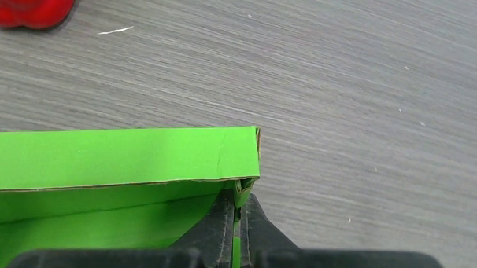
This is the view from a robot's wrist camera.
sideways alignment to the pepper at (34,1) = left: 0.12 m
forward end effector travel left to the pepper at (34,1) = 0.11 m
